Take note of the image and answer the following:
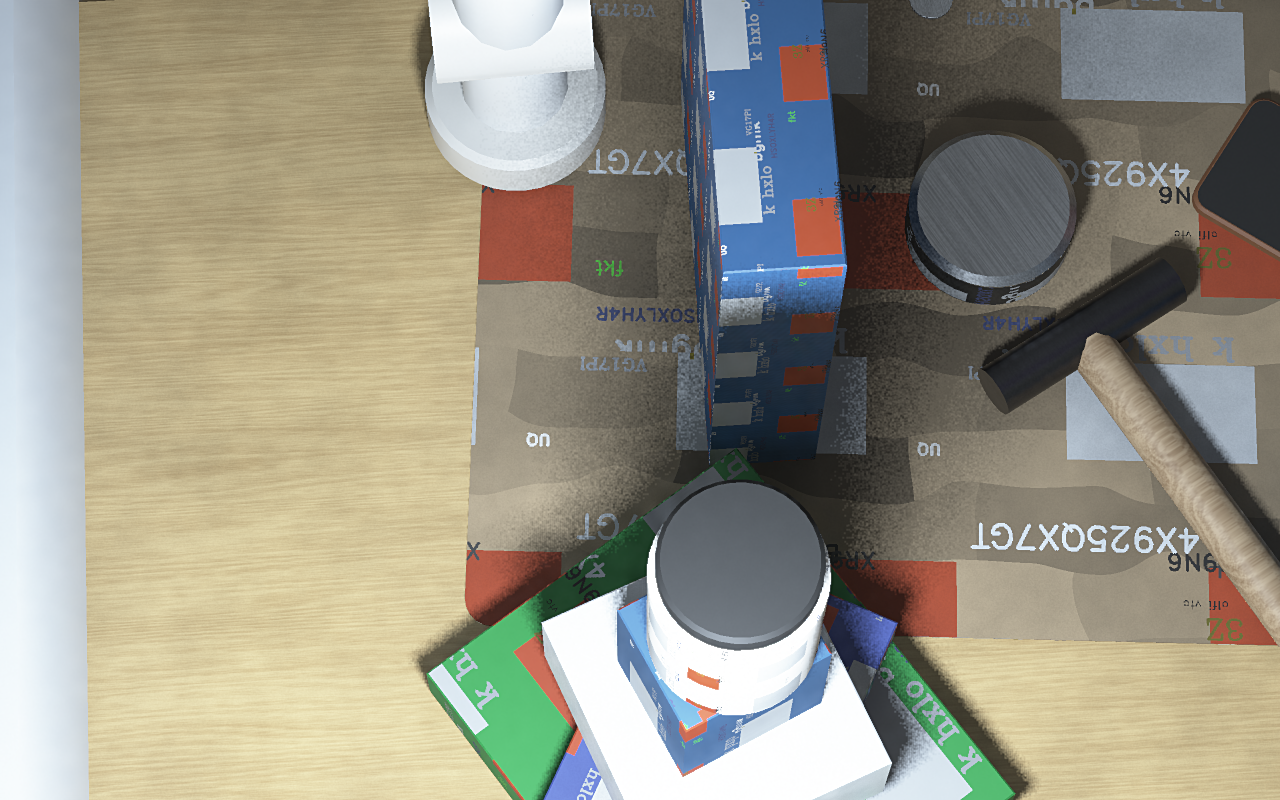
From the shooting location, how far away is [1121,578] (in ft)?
5.730

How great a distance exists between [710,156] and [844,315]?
0.853 ft

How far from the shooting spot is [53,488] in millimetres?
1653

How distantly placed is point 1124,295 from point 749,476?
21.4cm

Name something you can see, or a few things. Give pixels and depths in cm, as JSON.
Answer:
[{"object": "can", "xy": [990, 217], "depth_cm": 177.0}, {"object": "box", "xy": [762, 220], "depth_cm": 151.0}]

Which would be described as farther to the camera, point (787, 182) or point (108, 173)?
point (108, 173)

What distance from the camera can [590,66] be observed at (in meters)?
1.699

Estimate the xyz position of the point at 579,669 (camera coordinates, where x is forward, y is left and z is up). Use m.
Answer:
(1.601, 0.028, -0.123)

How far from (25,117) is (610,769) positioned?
0.406 m

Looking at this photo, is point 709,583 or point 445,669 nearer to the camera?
point 709,583

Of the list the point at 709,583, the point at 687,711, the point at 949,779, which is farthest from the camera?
the point at 949,779

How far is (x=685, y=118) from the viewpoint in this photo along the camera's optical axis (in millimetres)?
1788

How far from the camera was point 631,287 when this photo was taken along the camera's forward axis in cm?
179.5

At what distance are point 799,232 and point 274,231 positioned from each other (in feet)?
1.285

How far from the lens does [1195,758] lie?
171.9 centimetres

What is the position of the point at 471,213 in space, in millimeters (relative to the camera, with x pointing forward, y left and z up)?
(1808, 87, 96)

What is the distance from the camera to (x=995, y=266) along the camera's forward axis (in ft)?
5.779

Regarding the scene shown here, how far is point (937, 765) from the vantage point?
5.502 ft
